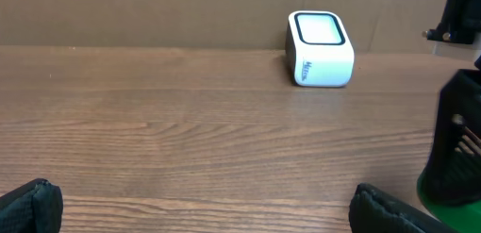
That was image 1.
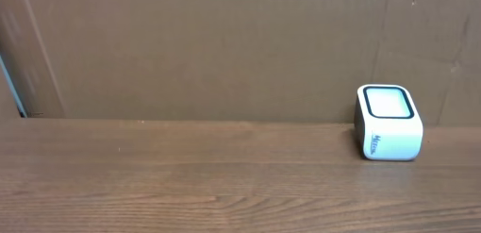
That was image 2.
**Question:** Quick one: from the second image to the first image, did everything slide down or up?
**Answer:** Up

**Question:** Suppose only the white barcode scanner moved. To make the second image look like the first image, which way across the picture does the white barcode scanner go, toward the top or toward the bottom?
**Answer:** Toward the top

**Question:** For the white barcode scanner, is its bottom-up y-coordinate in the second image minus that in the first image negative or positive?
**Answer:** Negative

